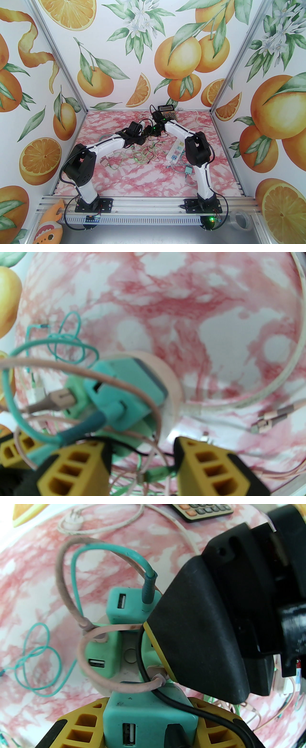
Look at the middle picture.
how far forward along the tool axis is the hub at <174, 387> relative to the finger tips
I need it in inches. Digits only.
2.0
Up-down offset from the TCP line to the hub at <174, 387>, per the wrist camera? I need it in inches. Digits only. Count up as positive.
0.4
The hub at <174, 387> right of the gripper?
Yes.
